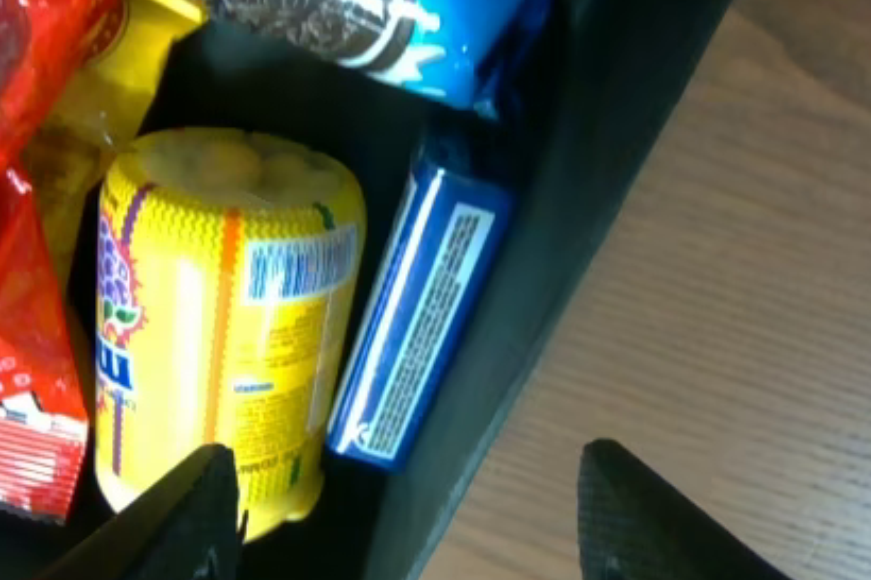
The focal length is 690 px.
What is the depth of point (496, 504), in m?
0.23
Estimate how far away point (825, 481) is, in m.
0.21
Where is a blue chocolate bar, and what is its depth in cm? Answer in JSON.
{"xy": [451, 224], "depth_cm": 13.9}
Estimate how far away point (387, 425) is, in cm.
15.9
